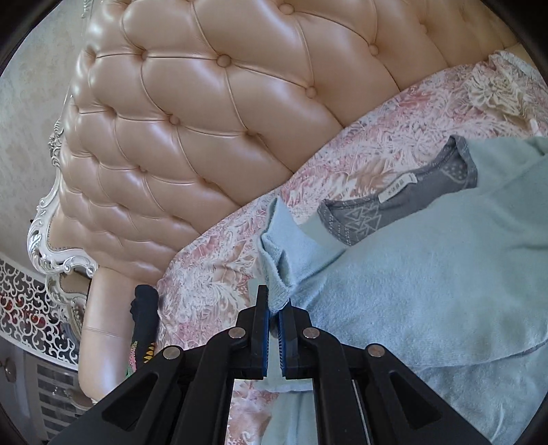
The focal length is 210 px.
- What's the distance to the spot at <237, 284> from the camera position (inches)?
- From the viewpoint of this photo, the spot at <237, 284> is 11 inches away.
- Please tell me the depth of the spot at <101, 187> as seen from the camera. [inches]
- Looking through the camera, the spot at <101, 187> is about 15 inches away.
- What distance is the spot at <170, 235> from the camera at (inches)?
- The depth at the spot at <170, 235> is 20 inches.
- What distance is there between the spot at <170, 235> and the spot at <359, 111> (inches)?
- Straight-line distance, the spot at <170, 235> to the spot at <359, 111>: 20 inches.
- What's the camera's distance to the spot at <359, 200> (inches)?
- Relative to the camera, the spot at <359, 200> sits at a depth of 8 inches.
